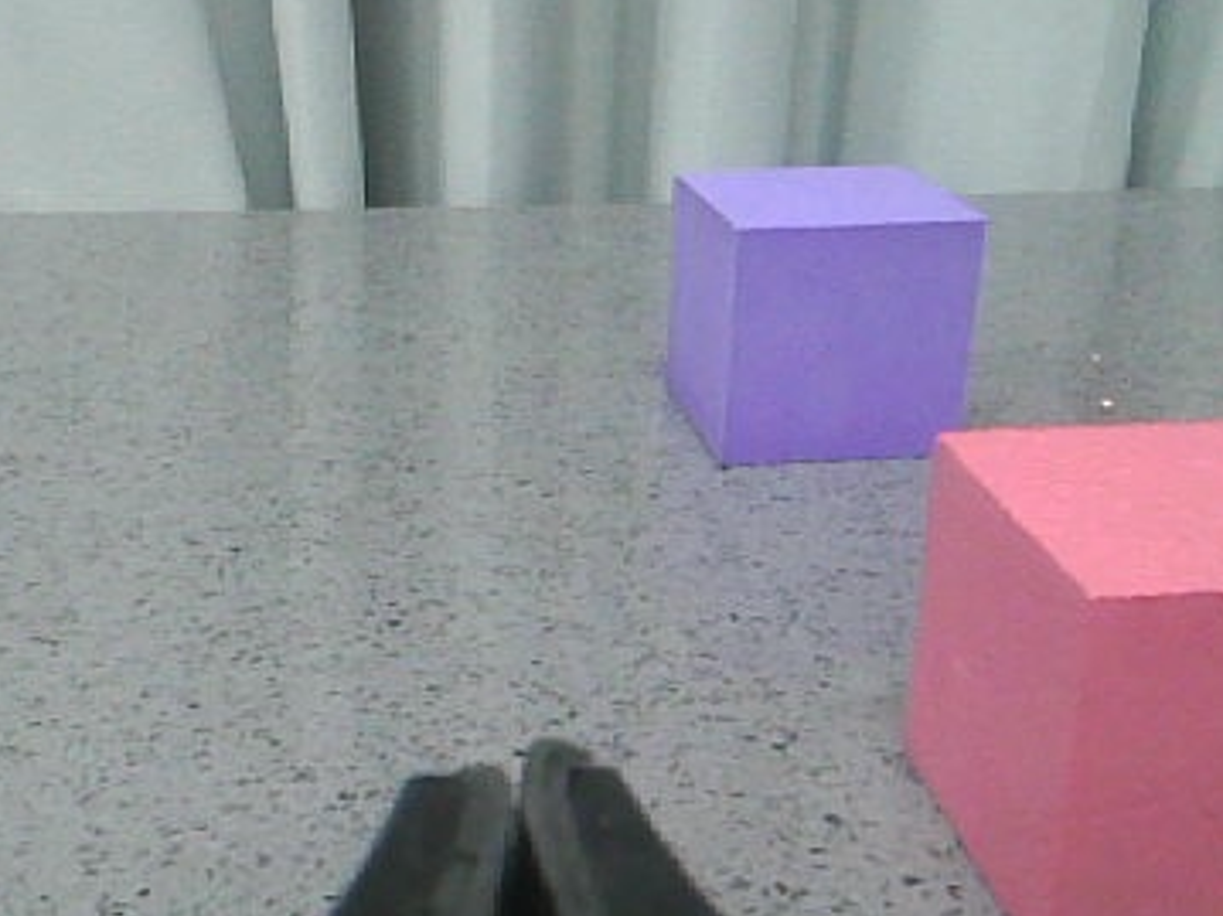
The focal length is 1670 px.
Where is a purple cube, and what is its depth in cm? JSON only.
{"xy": [826, 308], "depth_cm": 39.3}
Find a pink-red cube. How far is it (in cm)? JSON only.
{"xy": [1200, 679], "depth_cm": 22.2}
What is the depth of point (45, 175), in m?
0.626
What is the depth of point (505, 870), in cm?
10.7
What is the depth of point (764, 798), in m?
0.275
